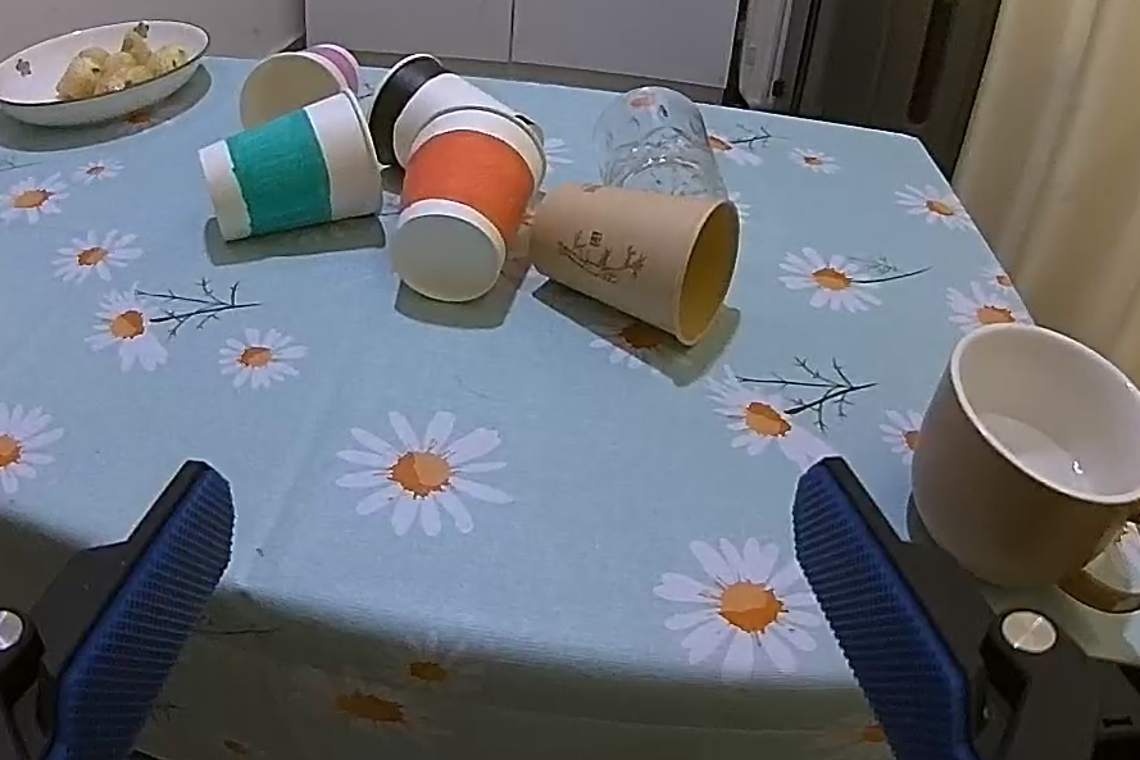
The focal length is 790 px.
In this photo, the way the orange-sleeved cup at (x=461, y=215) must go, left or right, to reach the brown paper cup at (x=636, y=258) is right.
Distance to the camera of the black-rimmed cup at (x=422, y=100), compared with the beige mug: farther.
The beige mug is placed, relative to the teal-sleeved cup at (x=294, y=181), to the right in this shot.
